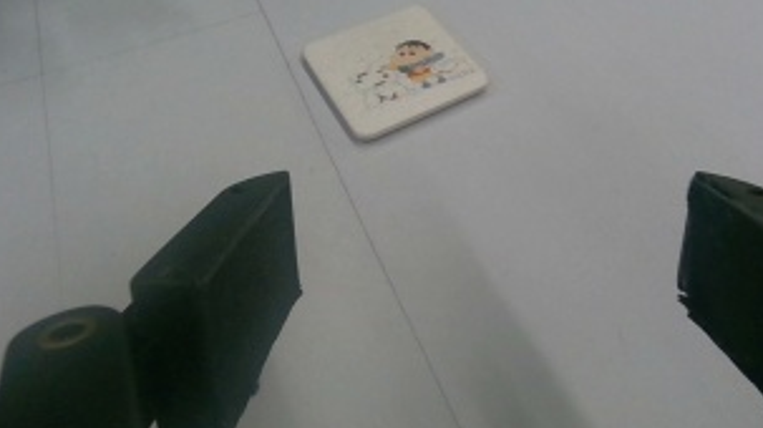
(1) Can you tell whether the cartoon card is broader than 3 centimetres? Answer yes or no.
Solution: yes
(2) Estimate the camera's range to the cartoon card. Answer in centimetres.
Solution: 21.2 centimetres
